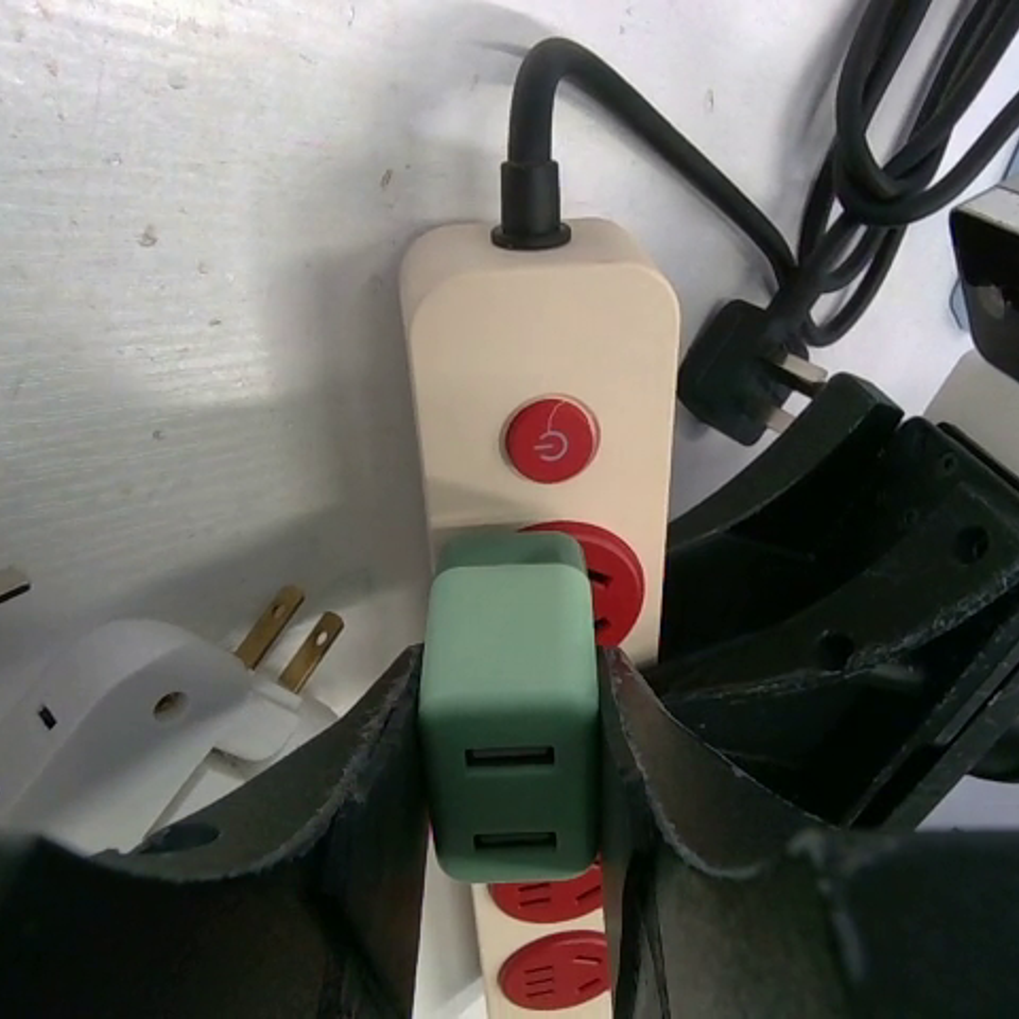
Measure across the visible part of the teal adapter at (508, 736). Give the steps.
True size ≈ 5.7 cm
Edge pixels: (508, 533), (508, 879)
Size in the image = 879 − 533 = 346 px
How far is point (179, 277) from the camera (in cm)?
12.9
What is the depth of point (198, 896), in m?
0.044
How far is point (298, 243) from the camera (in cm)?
14.1
